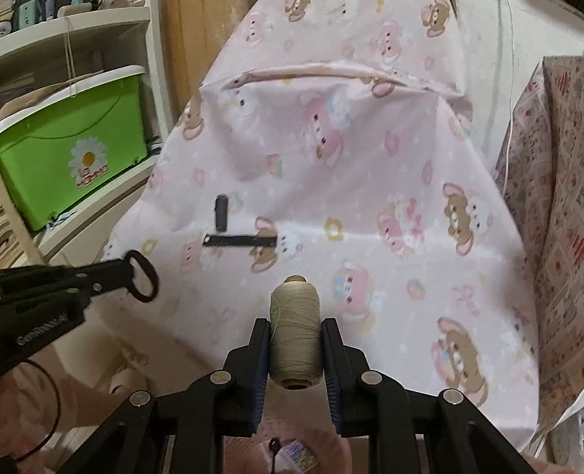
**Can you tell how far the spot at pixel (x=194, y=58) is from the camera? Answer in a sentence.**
The distance between the lens and the spot at pixel (x=194, y=58) is 66.9 centimeters.

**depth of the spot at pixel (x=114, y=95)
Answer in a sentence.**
The camera is separated from the spot at pixel (x=114, y=95) by 47.9 centimeters.

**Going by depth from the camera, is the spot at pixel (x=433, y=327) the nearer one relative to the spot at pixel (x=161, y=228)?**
Yes.

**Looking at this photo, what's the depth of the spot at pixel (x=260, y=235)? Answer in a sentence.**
From where the picture was taken, the spot at pixel (x=260, y=235) is about 35.9 centimeters away.

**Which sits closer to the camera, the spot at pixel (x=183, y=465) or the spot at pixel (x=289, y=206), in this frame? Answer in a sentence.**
Between the spot at pixel (x=183, y=465) and the spot at pixel (x=289, y=206), the lens is nearest to the spot at pixel (x=183, y=465).

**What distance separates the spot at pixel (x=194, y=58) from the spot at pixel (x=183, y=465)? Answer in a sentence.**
The segment joining the spot at pixel (x=194, y=58) and the spot at pixel (x=183, y=465) has a length of 92.0 centimeters.

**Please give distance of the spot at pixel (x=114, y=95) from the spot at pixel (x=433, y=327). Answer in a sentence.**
Measured point to point, the spot at pixel (x=114, y=95) and the spot at pixel (x=433, y=327) are 75.3 centimeters apart.

